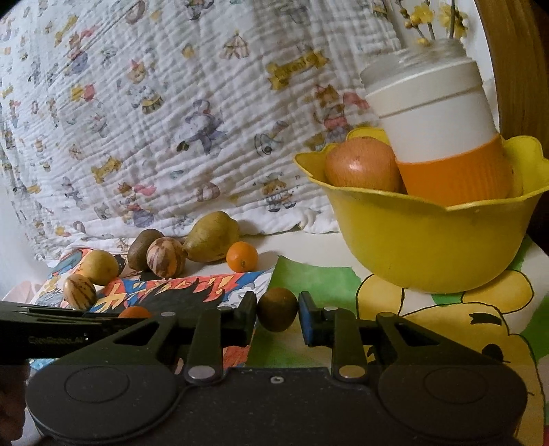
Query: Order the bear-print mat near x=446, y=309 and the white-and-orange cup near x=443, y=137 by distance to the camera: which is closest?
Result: the white-and-orange cup
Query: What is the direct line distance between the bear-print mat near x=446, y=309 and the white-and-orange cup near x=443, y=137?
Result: approx. 12.1 cm
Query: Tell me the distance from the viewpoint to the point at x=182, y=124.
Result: approx. 27.5 cm
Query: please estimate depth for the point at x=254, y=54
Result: approx. 22.1 cm
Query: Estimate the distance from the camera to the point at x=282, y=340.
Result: approx. 16.5 cm
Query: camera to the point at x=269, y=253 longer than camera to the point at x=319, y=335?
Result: yes
